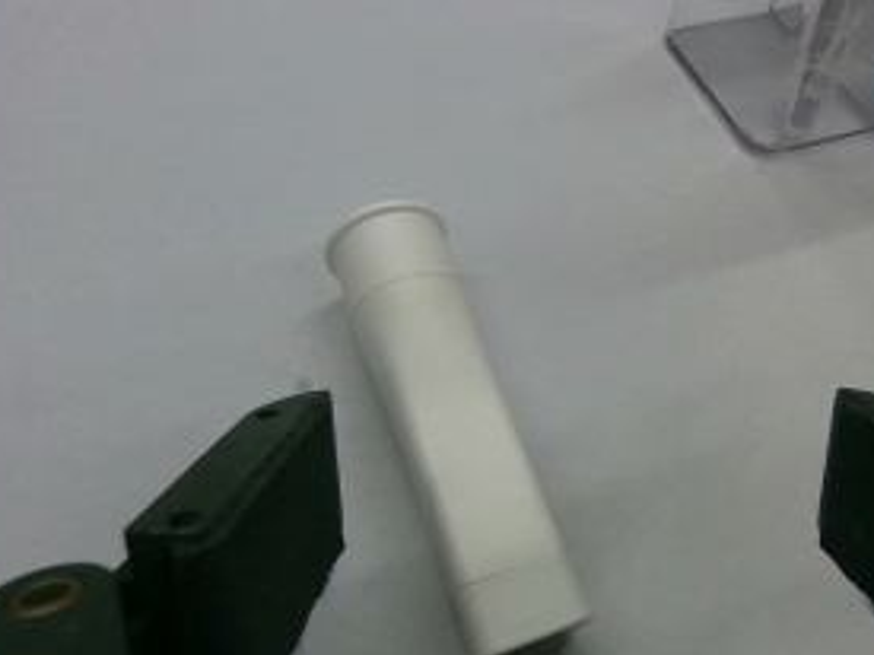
1. Wider than 3 cm? I mean the white plastic tube @ (516, 596).
A: Yes
B: No
B: No
2. Distance of the white plastic tube @ (516, 596) from the lens?
A: 7 cm
B: 11 cm
B: 11 cm
